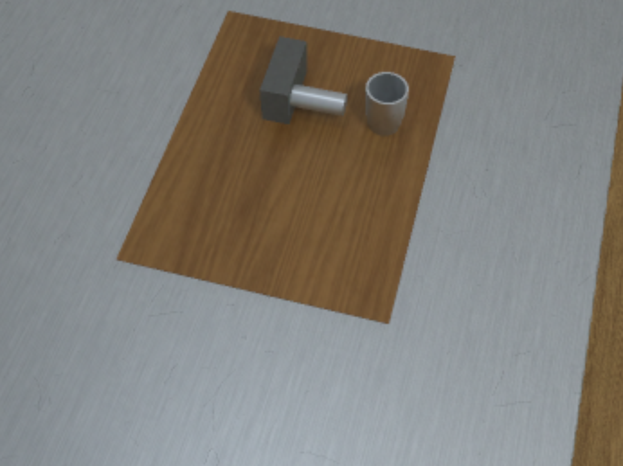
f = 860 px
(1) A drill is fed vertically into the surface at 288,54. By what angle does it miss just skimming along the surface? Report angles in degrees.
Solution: 89
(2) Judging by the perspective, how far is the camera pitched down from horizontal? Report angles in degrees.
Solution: 58
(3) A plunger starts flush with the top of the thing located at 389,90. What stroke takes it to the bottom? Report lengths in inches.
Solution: 2.3
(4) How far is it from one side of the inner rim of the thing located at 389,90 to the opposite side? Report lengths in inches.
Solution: 1.8
